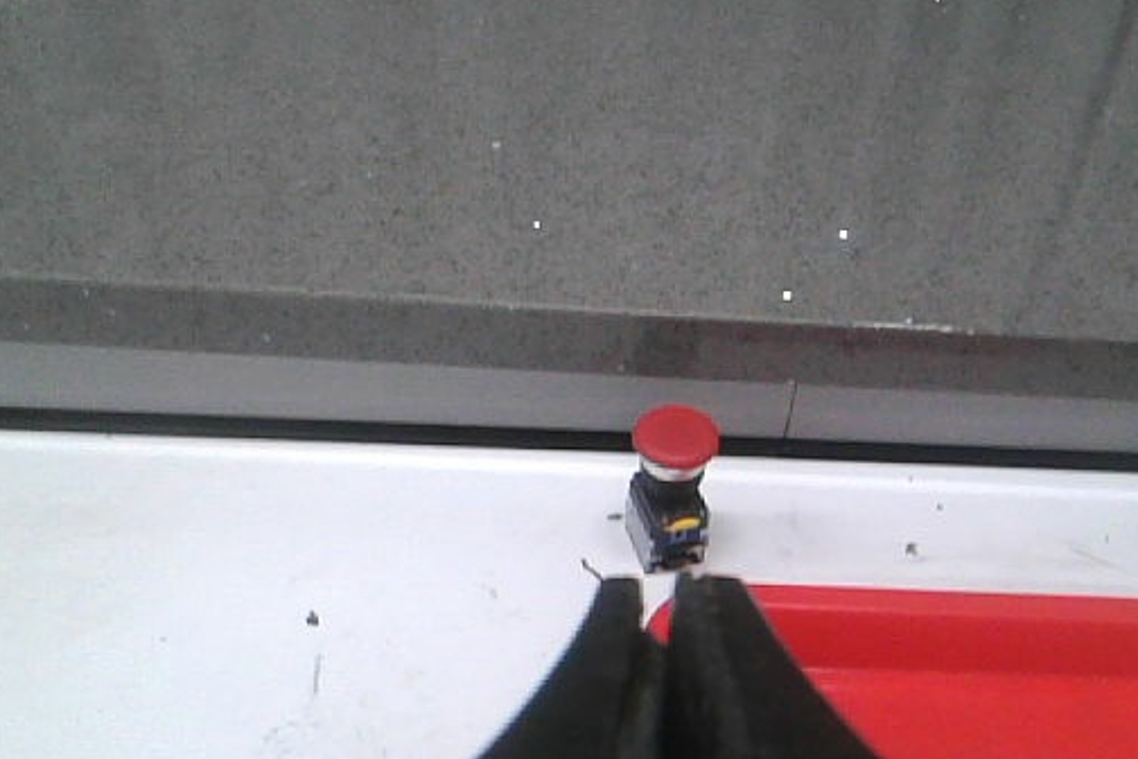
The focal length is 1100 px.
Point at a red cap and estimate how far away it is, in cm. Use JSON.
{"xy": [678, 437], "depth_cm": 48.1}
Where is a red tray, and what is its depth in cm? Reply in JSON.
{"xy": [1118, 746], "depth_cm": 46.2}
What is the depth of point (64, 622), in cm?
47.6
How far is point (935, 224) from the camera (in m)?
0.59
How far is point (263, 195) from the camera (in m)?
0.57
